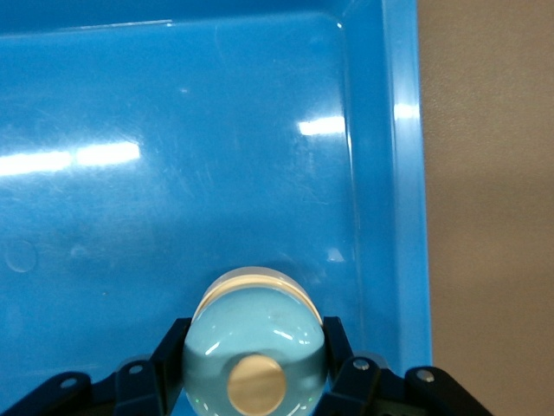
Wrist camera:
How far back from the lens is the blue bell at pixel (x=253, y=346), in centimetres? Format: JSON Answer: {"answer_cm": 11.8}
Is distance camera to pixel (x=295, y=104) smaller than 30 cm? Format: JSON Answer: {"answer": true}
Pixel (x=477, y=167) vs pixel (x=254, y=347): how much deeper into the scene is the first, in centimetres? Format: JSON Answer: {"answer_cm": 5.4}
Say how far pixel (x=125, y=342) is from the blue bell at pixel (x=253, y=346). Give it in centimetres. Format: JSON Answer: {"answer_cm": 9.4}
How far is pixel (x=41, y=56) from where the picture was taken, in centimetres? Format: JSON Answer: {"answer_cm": 16.1}
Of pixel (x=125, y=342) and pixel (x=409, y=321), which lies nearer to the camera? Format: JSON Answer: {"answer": "pixel (x=409, y=321)"}
